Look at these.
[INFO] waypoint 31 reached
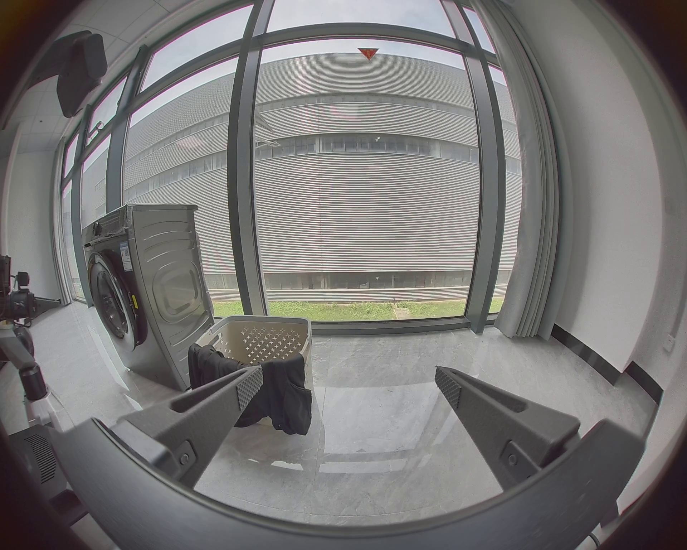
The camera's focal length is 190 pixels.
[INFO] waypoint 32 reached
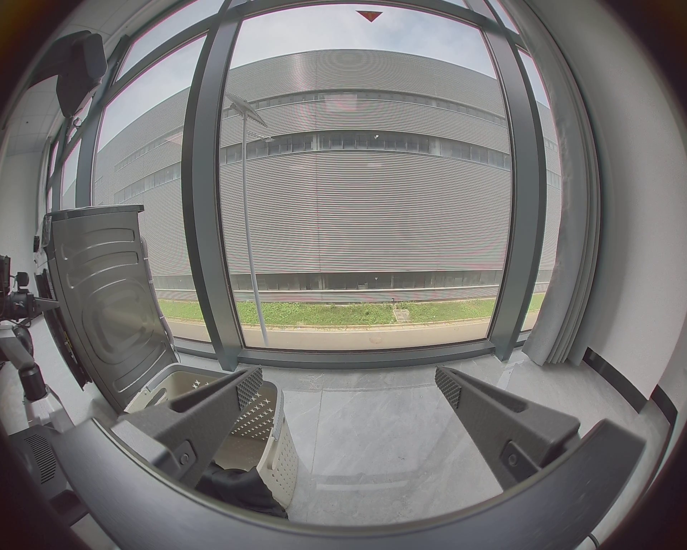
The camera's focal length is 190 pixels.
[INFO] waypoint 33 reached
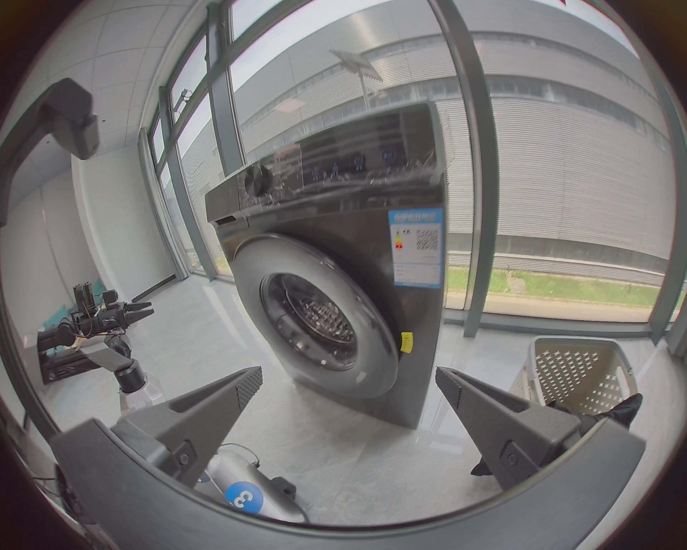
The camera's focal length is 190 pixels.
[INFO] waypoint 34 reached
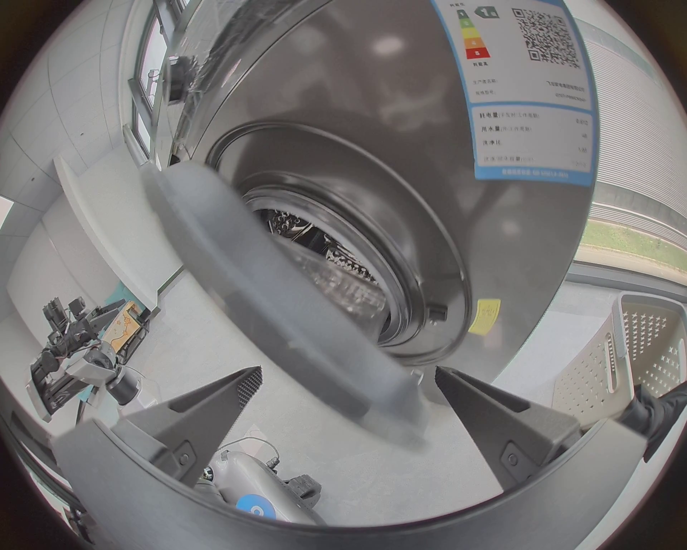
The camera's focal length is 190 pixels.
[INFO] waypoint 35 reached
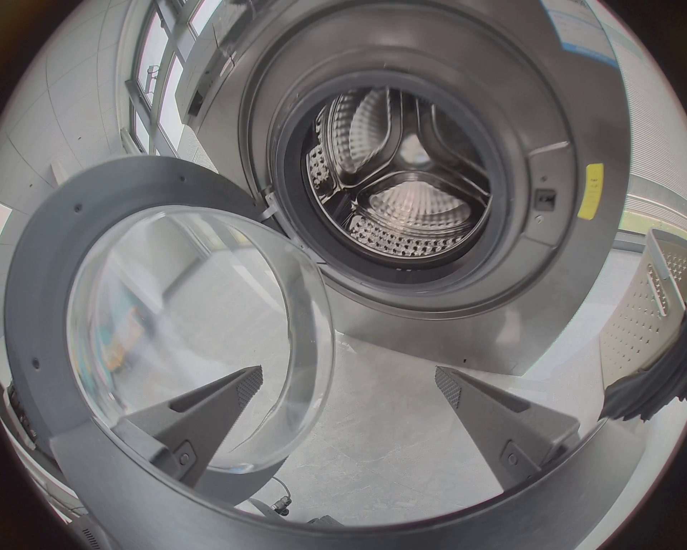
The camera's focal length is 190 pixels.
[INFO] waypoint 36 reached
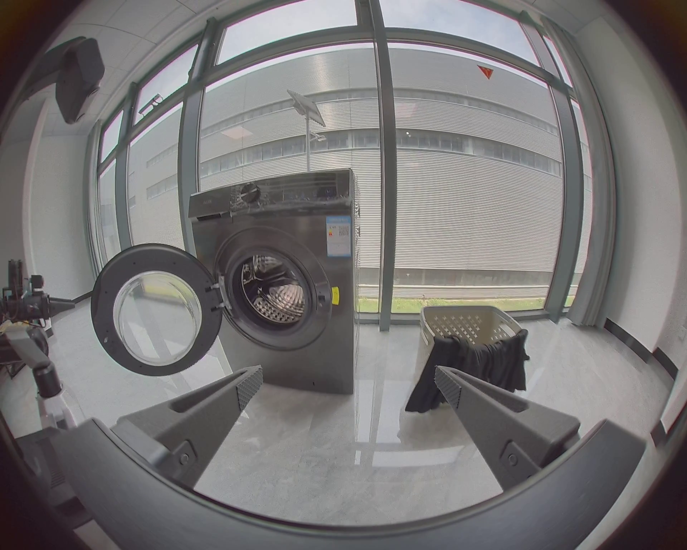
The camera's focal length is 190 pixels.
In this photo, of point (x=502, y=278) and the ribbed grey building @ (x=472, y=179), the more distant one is point (x=502, y=278).
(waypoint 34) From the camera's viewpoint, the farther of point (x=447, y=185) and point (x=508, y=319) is point (x=508, y=319).
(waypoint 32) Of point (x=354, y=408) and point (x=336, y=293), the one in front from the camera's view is point (x=354, y=408).
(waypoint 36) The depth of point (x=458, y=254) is 109.1 centimeters.
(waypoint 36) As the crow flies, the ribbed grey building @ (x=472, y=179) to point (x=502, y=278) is 72.8 centimeters.
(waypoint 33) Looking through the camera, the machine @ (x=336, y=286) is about 28.0 centimeters away.
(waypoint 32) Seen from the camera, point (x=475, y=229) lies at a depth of 74.9 centimeters.
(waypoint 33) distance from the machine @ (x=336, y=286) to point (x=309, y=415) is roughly 65.4 centimeters
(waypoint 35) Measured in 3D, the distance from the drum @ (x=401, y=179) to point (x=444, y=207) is 13.3 centimeters.
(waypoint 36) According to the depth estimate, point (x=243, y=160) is 107.5 centimeters from the camera.
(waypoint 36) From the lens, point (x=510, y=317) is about 57.1 centimeters away.
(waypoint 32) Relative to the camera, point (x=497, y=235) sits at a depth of 75.3 centimeters.
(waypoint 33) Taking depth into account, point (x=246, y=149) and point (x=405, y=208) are 145.6 centimeters apart.
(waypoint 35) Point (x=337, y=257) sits 35.6 centimeters from the camera.
